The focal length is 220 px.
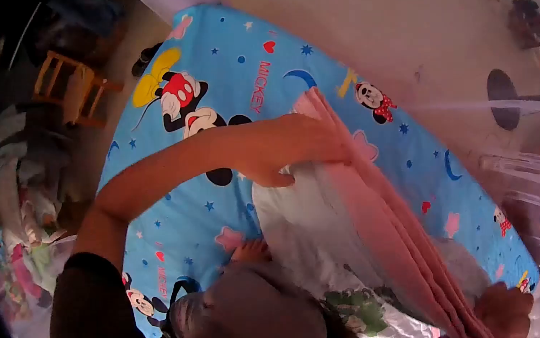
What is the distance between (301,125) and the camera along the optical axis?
25.8cm

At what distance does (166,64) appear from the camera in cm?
45.2

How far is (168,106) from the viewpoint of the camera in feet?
1.521

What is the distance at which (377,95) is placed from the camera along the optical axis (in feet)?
1.479

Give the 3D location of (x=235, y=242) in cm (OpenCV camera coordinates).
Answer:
(-8.7, 17.6, 51.5)

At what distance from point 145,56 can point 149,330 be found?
1.166 m

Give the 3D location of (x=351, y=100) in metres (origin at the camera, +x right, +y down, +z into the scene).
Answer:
(0.179, -0.157, 0.463)

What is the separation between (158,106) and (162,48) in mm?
154

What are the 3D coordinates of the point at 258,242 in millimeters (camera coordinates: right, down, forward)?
(-31, 175, 515)

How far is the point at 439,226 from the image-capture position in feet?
1.494

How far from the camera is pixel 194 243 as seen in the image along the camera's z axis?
0.516 m

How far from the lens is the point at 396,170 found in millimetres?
462

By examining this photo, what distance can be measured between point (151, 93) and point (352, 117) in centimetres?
48.1

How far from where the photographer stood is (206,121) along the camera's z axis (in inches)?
18.27

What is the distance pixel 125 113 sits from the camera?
469 mm

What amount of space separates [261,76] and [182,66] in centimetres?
19.4

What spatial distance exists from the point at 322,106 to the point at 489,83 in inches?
57.42
